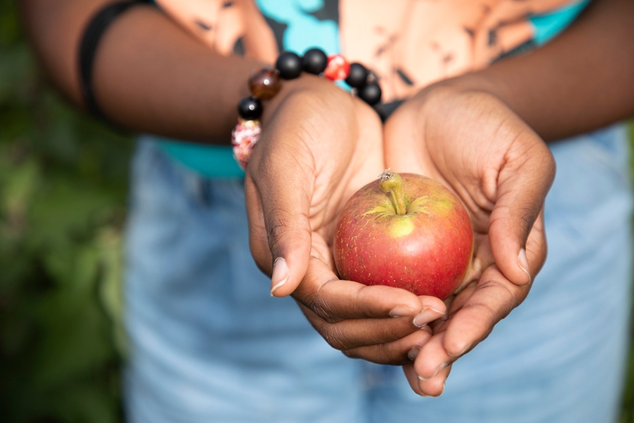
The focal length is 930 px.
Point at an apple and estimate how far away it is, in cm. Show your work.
Position in the image: (405, 235)
Edge pixels: (338, 225), (472, 246)
Size in the image = √((472 - 338)² + (246 - 225)²) = 136 px
True size ≈ 6.4 cm
Distance from the camera = focal length · true size / size in the image = 930 · 6.4 / 136 = 43.8 cm
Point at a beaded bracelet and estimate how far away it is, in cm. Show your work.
Position in the image: (292, 71)
Edge pixels: (231, 132), (359, 63)
Size in the image = √((359 - 231)² + (132 - 63)²) = 145 px
True size ≈ 7.5 cm
Distance from the camera = focal length · true size / size in the image = 930 · 7.5 / 145 = 48.1 cm
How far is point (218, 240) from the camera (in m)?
0.565
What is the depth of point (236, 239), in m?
0.559
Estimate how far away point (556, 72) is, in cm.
51.3
